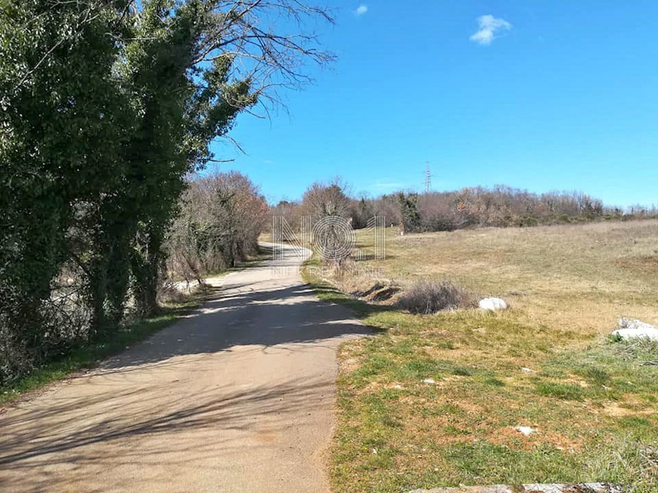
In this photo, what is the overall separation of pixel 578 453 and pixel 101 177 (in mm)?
9056

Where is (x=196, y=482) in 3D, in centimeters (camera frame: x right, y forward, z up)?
(-111, 345, -198)

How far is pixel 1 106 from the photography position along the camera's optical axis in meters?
6.83

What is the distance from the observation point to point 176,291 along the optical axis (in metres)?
16.2

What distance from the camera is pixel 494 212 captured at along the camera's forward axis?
7919 centimetres

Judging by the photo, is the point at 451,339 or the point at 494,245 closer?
the point at 451,339

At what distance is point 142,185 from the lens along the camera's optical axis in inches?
386

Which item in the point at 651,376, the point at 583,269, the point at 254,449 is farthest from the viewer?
the point at 583,269

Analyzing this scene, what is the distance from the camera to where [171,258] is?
2217cm

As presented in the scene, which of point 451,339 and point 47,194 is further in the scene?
point 451,339

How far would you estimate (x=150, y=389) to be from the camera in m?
5.86

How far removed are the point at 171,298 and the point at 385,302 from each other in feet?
26.2

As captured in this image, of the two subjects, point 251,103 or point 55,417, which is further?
point 251,103

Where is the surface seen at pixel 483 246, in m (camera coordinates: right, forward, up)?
(17.42, 46.34, 0.03)

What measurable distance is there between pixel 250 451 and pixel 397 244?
174 ft

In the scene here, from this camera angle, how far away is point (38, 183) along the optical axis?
7051 millimetres

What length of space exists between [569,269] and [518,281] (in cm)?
736

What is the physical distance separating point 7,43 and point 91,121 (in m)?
1.66

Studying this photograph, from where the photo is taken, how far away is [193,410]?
5043mm

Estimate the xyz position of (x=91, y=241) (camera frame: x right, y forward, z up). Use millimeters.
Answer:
(-5594, 9719, 110)

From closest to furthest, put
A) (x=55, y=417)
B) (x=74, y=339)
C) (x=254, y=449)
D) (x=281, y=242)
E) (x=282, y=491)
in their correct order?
(x=282, y=491)
(x=254, y=449)
(x=55, y=417)
(x=74, y=339)
(x=281, y=242)

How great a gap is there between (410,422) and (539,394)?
220cm

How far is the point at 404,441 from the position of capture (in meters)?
4.19
